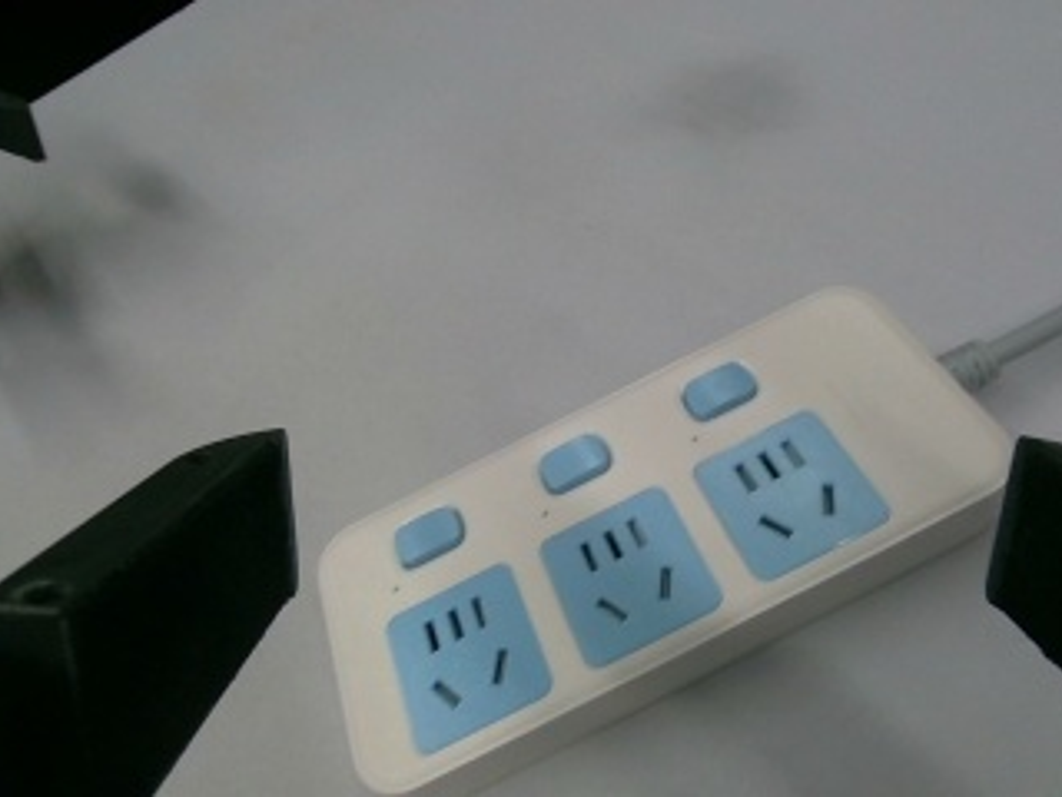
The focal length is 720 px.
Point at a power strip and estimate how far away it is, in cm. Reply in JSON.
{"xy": [622, 552], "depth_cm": 17.0}
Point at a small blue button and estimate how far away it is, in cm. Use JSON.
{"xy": [725, 390], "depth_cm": 18.7}
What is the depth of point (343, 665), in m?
0.174
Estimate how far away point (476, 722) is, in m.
0.158
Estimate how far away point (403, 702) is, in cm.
16.5
